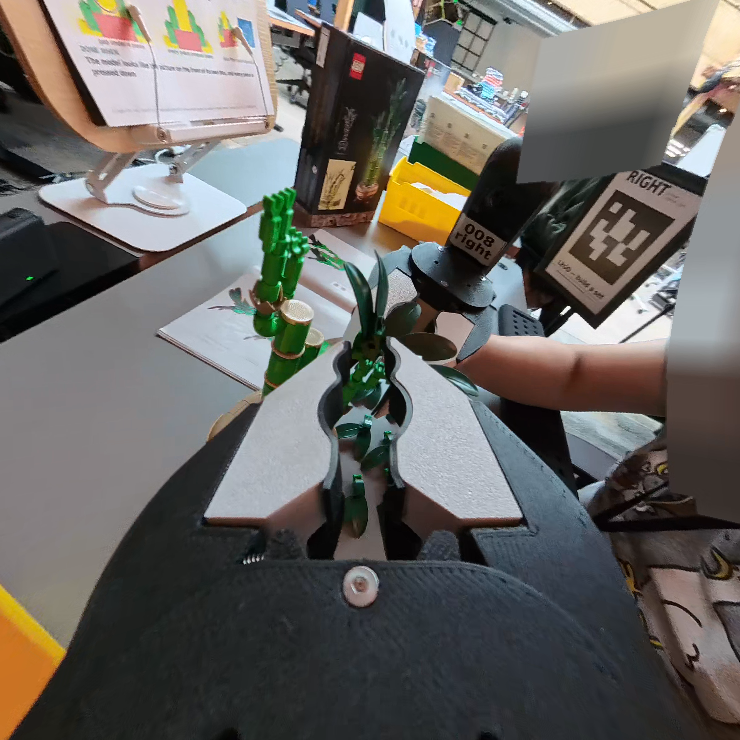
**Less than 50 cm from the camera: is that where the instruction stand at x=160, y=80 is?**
yep

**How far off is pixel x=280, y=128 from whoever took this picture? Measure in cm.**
301.7 cm

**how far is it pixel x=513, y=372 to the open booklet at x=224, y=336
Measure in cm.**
35.1 cm

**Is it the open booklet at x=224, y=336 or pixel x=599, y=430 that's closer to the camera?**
the open booklet at x=224, y=336

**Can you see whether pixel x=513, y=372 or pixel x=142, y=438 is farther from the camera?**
pixel x=513, y=372

